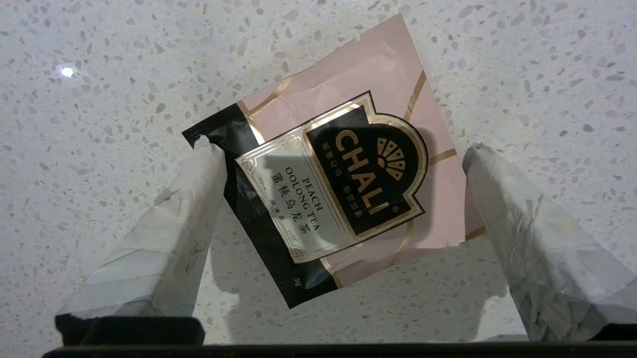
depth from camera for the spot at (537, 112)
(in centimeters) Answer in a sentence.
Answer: Relative to the camera, the spot at (537, 112) sits at a depth of 10.7 centimeters.
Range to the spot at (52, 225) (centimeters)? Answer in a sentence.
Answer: The distance between the lens and the spot at (52, 225) is 15.1 centimeters.
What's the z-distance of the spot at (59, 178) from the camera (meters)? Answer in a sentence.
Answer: The spot at (59, 178) sits 0.142 meters from the camera.
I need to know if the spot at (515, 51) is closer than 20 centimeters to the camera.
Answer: yes
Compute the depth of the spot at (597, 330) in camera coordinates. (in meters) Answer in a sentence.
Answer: Relative to the camera, the spot at (597, 330) sits at a depth of 0.060 meters.
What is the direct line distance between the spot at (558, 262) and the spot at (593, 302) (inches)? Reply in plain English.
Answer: Straight-line distance, the spot at (558, 262) to the spot at (593, 302): 0.4 inches.
